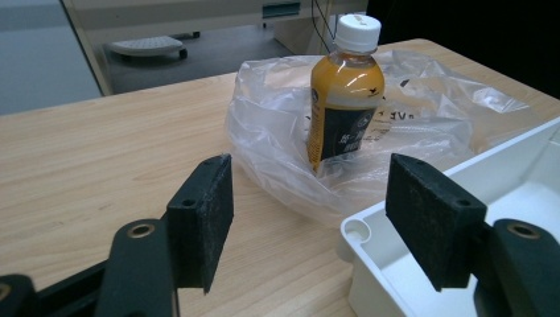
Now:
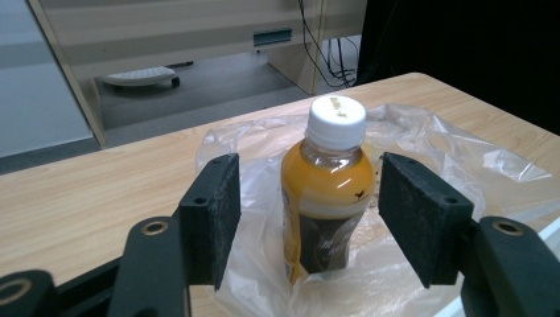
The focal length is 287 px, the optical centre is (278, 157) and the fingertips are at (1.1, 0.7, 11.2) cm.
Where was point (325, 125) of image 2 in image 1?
[349, 30]
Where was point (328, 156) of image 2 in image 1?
[350, 57]
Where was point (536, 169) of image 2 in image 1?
[517, 102]
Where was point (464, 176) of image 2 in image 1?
[456, 112]
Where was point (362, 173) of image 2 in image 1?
[375, 74]
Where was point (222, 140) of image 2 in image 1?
[255, 71]
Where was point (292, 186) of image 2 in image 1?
[320, 88]
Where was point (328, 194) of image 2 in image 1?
[349, 88]
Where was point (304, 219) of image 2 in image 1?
[328, 113]
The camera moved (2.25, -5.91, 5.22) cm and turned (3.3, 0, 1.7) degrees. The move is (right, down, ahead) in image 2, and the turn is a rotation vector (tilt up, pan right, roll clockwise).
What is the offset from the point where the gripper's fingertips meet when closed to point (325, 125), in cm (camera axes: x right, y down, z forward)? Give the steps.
In image 1: (349, 30)
Lens distortion: small
Without the rotation = (349, 30) rotated by (-3.3, 0, -1.7) degrees = (344, 47)
Parallax in y = 47 − 125 = -78 px
Pixels from centre = 47 − 157 = -110 px
Depth = (focal length × move down − pixels from centre × move ahead) ÷ parallax = (287 × (-5.91) − (-110) × 5.22) ÷ (-78) = (-1696.17 − (-574.2)) ÷ (-78) = -1121.97 ÷ (-78) = 14.4 cm
Right of the camera = (x − centre x) × depth ÷ focal length = (325 − 278) × 14.4 ÷ 287 = 2.4 cm
Down from the camera = (y − centre y) × depth ÷ focal length = (125 − 157) × 14.4 ÷ 287 = -1.6 cm
Offset = (right, down, depth) − fingertips = (2.4, -1.6, 14.4) − (1.1, 0.7, 11.2) = (1.3, -2.3, 3.2) cm
Between the fingers? no
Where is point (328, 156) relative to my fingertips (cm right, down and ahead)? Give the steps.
In image 1: (350, 57)
Lens distortion: small
Without the rotation = (350, 57) rotated by (-3.3, 0, -1.7) degrees = (346, 73)
Parallax in y = 73 − 156 = -83 px
Pixels from centre = 73 − 157 = -84 px
Depth = (focal length × move down − pixels from centre × move ahead) ÷ parallax = (287 × (-5.91) − (-84) × 5.22) ÷ (-83) = (-1696.17 − (-438.48)) ÷ (-83) = -1257.69 ÷ (-83) = 15.2 cm
Right of the camera = (x − centre x) × depth ÷ focal length = (328 − 278) × 15.2 ÷ 287 = 2.6 cm
Down from the camera = (y − centre y) × depth ÷ focal length = (156 − 157) × 15.2 ÷ 287 = -0.1 cm
Offset = (right, down, depth) − fingertips = (2.6, -0.1, 15.2) − (1.1, 0.7, 11.2) = (1.5, -0.8, 4.0) cm
Between the fingers? no
